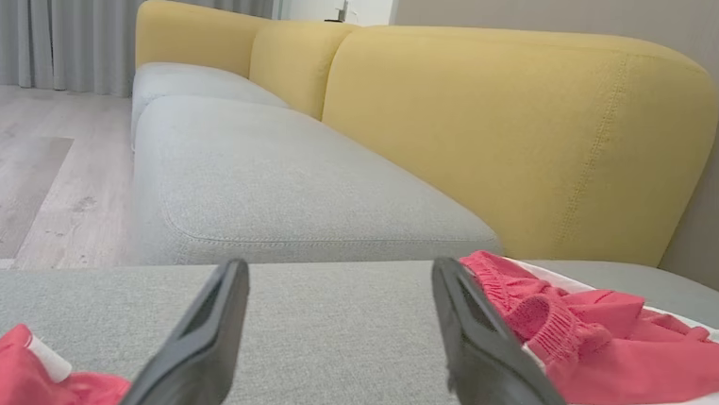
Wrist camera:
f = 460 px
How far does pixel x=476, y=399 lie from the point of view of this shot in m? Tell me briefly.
0.08 meters, roughly.

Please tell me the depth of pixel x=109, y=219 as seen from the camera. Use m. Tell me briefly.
Depth: 1.31 meters.

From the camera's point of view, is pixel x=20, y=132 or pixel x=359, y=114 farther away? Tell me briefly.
Pixel x=20, y=132, it's more distant.

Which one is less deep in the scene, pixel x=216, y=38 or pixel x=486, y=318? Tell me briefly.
I'd say pixel x=486, y=318.

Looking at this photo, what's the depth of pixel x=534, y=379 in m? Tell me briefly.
Maybe 0.07 meters.

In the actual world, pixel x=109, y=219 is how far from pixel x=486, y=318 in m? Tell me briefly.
The distance is about 1.43 meters.

